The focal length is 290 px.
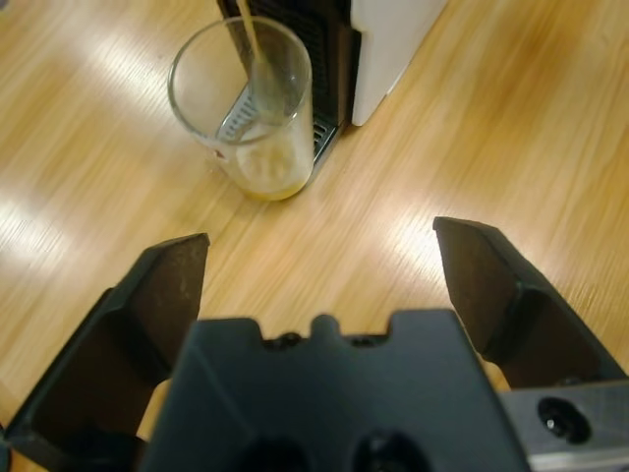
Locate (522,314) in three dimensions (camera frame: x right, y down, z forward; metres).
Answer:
(0.052, 0.015, 0.075)

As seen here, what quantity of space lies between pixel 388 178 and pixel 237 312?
167 mm

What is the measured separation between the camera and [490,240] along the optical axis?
87mm

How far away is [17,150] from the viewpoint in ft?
0.85

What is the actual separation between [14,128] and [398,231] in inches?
14.54

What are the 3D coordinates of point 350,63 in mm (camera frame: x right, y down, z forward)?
(18, -117, 178)

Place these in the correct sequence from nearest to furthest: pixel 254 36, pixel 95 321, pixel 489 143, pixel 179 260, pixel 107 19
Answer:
1. pixel 95 321
2. pixel 179 260
3. pixel 254 36
4. pixel 489 143
5. pixel 107 19

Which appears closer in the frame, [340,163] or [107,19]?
[340,163]

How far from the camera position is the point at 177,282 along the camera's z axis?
94mm

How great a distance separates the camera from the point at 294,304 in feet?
0.76

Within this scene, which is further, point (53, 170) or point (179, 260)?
point (53, 170)

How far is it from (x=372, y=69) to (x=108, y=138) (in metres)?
0.24

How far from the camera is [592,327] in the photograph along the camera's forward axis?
0.22 m

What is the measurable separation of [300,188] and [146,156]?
14.3cm

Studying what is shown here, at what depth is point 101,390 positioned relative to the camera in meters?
0.07

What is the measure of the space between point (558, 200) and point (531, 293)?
0.753 ft

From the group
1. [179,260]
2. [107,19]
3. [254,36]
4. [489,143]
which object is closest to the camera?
[179,260]

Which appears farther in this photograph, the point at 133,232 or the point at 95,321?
the point at 133,232

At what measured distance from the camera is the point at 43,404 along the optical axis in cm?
5.3

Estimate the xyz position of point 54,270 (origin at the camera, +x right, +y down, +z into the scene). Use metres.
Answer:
(-0.223, 0.013, 0.241)

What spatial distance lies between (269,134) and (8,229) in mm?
269

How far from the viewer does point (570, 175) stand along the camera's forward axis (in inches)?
9.60

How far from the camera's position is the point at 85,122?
0.863 feet
